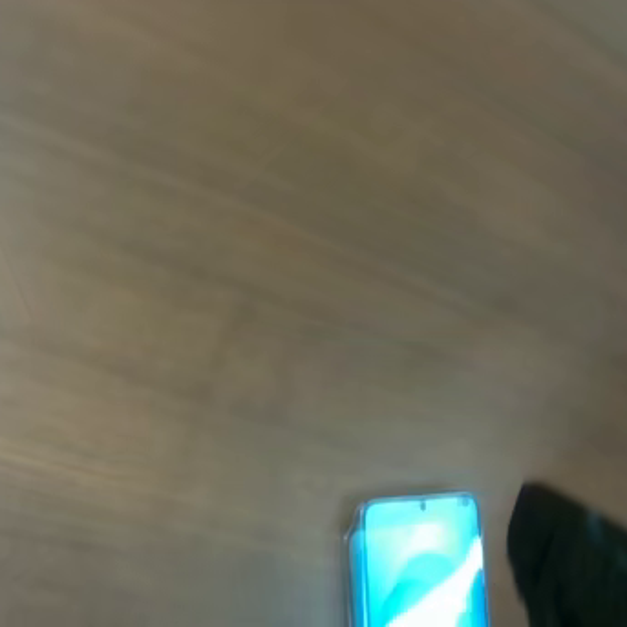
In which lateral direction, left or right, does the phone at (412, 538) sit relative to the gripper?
right

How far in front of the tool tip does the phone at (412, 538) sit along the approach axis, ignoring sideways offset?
Roughly 0.128 m ahead of the tips.

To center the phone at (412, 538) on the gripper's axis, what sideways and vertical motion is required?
The gripper should go 0.084 m to the right and 0.148 m down.

